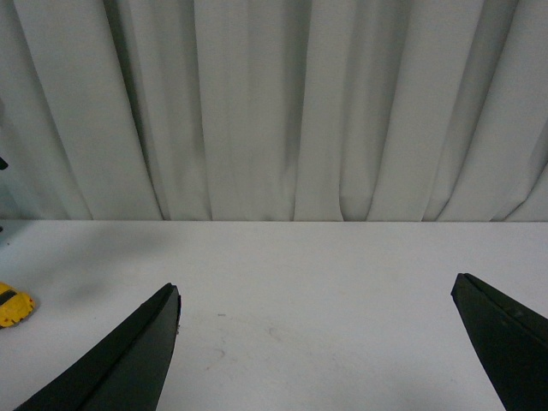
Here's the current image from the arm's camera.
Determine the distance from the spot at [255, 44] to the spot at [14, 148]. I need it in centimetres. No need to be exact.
About 41 cm.

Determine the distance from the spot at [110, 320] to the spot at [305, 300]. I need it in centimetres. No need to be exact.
About 24 cm.

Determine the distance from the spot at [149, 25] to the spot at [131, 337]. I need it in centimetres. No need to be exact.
About 44 cm.

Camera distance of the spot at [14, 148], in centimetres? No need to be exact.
About 53 cm.

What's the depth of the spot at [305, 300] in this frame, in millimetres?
About 444 mm.

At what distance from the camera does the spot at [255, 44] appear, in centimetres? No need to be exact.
About 42 cm.

